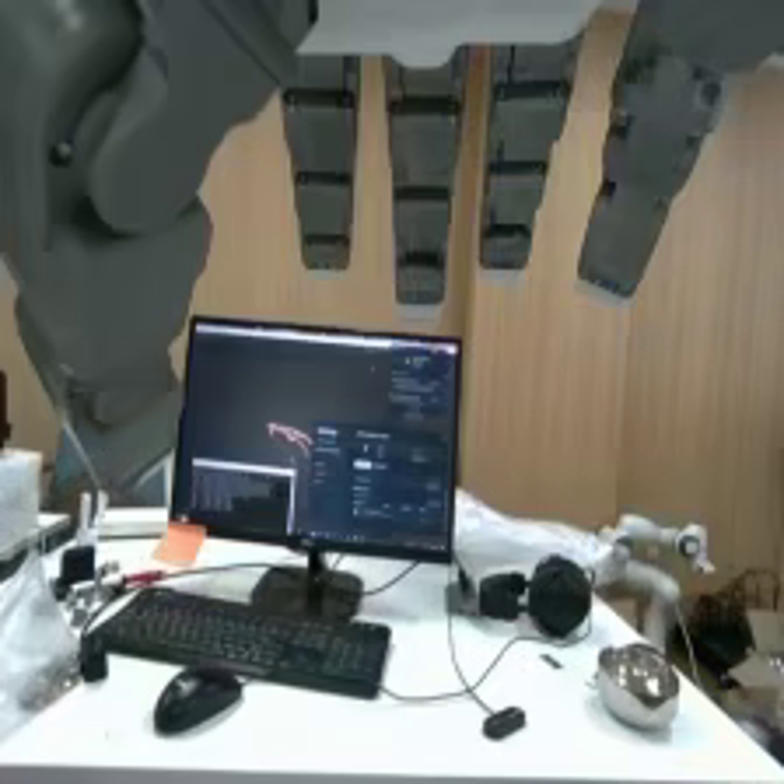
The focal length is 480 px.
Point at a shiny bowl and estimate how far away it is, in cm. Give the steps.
Position in the image: (635, 684)
Edges: (600, 687), (677, 687)
Size in pixels = 677 - 600 = 77 px
True size: about 9.6 cm
Distance from the camera = focal length * true size / size in pixels = 480 * 9.6 / 77 = 59.8 cm
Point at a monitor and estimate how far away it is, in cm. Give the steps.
Position in the image: (313, 439)
Edges: (179, 456), (451, 476)
Size in pixels = sqrt((451 - 179)^2 + (476 - 456)^2) = 273 px
True size: about 53.5 cm
Distance from the camera = focal length * true size / size in pixels = 480 * 53.5 / 273 = 94.1 cm
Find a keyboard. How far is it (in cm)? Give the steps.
Position in the image: (162, 624)
Edges: (112, 618), (381, 663)
Size in pixels = sqrt((381 - 112)^2 + (663 - 618)^2) = 273 px
True size: about 41.8 cm
Distance from the camera = focal length * true size / size in pixels = 480 * 41.8 / 273 = 73.5 cm
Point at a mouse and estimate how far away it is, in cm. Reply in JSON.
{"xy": [197, 694], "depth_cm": 58.2}
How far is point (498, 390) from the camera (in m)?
2.48
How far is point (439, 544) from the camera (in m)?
0.91
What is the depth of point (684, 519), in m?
2.89
